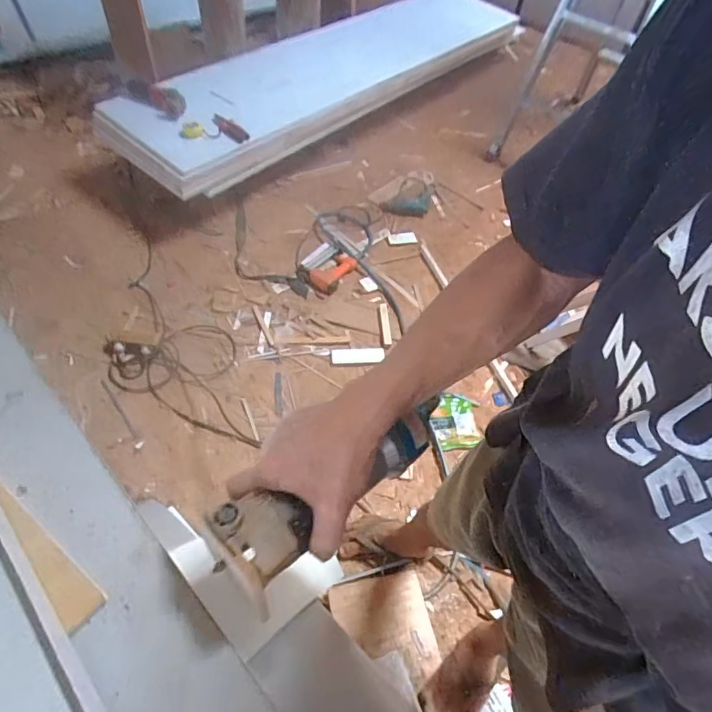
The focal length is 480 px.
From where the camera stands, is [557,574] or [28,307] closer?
[557,574]

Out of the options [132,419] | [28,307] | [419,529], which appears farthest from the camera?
[28,307]

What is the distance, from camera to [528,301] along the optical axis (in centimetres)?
39.7

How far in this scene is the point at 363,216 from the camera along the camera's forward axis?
215.1cm

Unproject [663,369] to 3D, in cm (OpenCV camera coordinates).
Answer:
(15.5, 0.7, 24.0)

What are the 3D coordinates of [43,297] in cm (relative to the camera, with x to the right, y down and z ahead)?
(-104.0, -19.5, 157.9)

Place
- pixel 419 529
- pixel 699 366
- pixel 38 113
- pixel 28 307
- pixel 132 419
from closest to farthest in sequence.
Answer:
1. pixel 699 366
2. pixel 419 529
3. pixel 132 419
4. pixel 28 307
5. pixel 38 113

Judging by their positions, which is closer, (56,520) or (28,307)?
(56,520)

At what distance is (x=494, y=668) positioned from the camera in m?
1.030

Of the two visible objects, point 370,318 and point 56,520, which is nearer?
point 56,520

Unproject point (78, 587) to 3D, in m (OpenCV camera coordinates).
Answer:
(-0.223, 0.186, 0.382)

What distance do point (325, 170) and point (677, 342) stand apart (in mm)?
2393

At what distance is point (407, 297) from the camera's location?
180.7 centimetres

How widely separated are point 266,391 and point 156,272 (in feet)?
2.257

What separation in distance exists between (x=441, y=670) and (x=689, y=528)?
101.5cm

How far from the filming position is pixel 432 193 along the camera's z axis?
89.86 inches

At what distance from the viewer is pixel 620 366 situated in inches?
11.14

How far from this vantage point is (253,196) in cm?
217.7

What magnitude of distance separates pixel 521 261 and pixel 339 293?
55.31 inches

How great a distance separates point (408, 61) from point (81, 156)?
1.676 meters

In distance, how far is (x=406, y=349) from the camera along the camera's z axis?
403 millimetres

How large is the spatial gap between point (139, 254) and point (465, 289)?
5.683 feet

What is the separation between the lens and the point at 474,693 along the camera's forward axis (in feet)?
3.290
